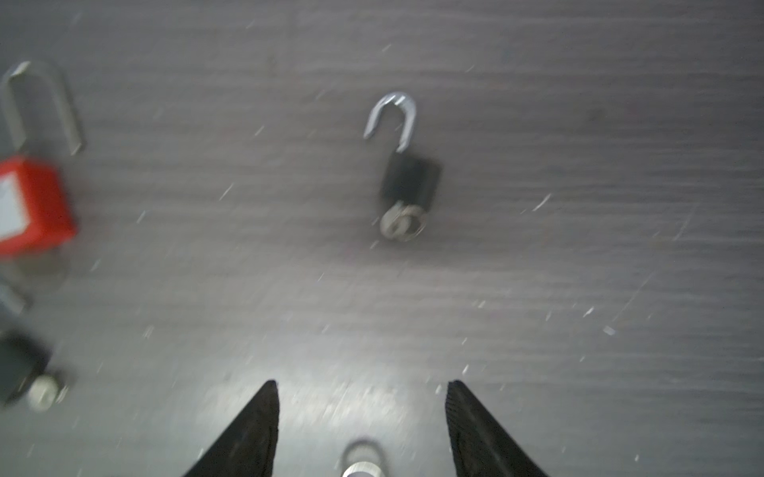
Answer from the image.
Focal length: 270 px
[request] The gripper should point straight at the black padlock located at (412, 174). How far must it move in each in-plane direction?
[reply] 1.2 inches to the right and 1.9 inches up.
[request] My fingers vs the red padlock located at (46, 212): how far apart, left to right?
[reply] 7.5 inches to the left to line up with the red padlock located at (46, 212).
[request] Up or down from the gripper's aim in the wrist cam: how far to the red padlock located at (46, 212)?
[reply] Around 1.1 inches up, I think.
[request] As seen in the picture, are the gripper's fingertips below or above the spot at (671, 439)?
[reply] In the picture, the gripper's fingertips are above the spot at (671, 439).
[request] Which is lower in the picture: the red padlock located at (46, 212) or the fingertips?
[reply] In the picture, the fingertips appear lower than the red padlock located at (46, 212).
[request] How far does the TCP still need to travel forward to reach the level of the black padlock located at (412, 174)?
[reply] That'd be 3.9 inches.
